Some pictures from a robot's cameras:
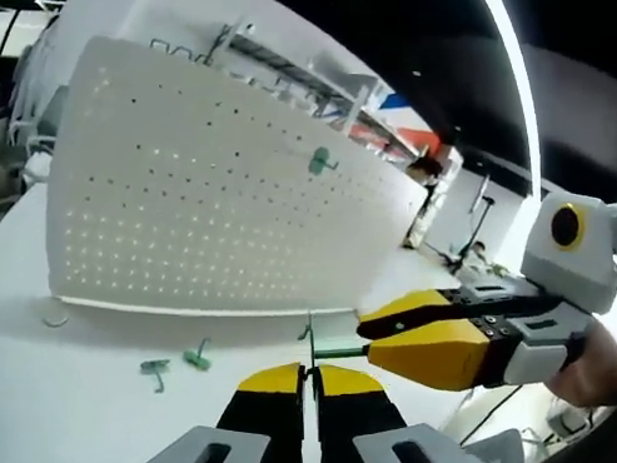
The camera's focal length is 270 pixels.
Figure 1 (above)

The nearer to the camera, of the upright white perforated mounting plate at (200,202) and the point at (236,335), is the upright white perforated mounting plate at (200,202).
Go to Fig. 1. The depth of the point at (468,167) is 4.837 metres.
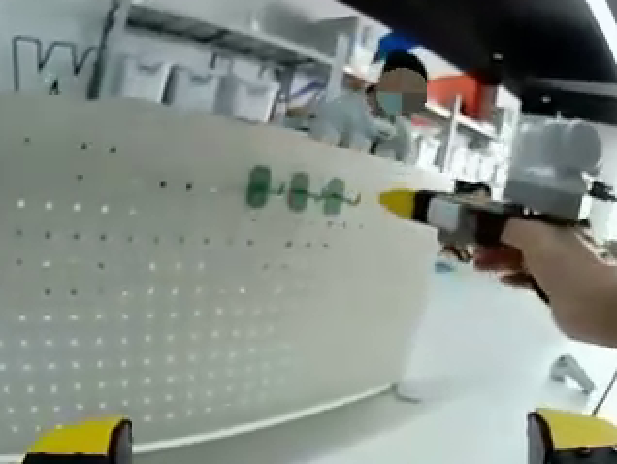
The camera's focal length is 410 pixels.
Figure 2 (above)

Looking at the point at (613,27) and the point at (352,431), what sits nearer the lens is the point at (352,431).
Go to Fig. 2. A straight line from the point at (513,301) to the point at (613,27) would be 2.477 metres long.
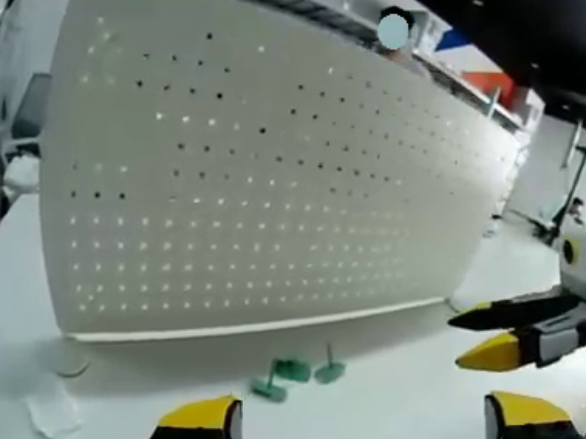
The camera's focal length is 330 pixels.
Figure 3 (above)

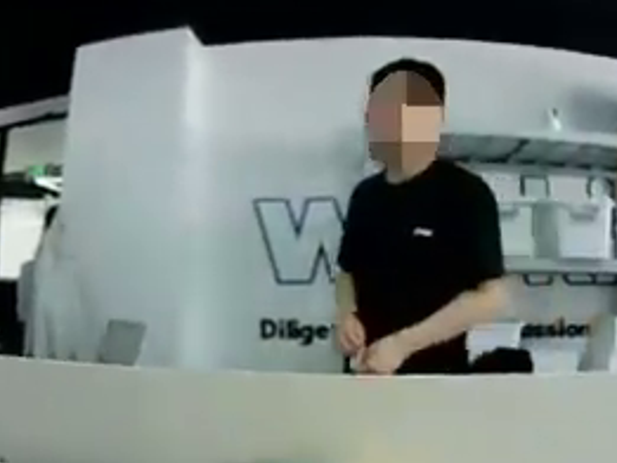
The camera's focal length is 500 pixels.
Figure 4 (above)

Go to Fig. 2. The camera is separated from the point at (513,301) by 1.360 metres.
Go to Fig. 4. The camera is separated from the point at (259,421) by 0.124 metres.
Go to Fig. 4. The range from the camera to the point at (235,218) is 2.708 metres.
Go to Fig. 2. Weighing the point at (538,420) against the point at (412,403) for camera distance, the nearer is the point at (538,420).
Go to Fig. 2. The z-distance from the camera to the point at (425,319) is 1.052 metres.
